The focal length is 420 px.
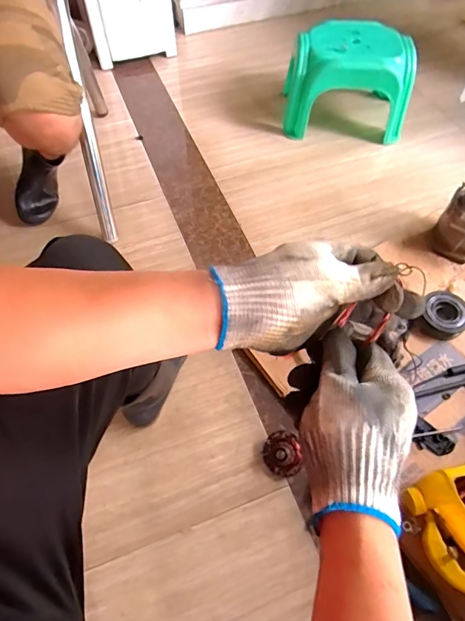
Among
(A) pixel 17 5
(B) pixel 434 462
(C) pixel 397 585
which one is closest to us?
(C) pixel 397 585

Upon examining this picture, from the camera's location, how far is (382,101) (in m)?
1.376

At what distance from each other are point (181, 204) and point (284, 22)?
1227 millimetres

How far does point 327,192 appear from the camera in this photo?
3.983ft

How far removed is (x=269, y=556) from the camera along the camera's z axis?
690mm

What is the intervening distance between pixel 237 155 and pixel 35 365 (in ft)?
3.729

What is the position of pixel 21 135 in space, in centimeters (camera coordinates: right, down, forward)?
(-34.8, -28.7, 68.5)

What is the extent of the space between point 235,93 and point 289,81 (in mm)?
210

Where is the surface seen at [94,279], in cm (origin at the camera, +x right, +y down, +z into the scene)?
(-10.0, -2.2, 30.2)

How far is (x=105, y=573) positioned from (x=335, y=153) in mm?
1233

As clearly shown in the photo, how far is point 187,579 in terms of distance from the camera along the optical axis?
0.676m

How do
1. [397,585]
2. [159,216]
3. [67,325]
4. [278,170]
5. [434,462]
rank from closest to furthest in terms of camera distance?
[397,585] → [67,325] → [434,462] → [159,216] → [278,170]

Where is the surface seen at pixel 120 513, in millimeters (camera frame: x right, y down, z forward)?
(-196, 355, 727)

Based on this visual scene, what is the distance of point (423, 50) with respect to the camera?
1.621 metres

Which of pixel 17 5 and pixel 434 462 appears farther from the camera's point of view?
pixel 434 462

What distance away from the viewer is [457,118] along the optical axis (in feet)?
4.585

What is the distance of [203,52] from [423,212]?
1.135 m

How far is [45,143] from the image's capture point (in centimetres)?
70.2

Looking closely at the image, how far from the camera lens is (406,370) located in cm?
86.1

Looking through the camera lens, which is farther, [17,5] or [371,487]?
[17,5]

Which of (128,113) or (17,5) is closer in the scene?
(17,5)

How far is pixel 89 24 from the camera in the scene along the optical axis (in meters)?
1.422

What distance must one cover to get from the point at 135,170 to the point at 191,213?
0.846 feet
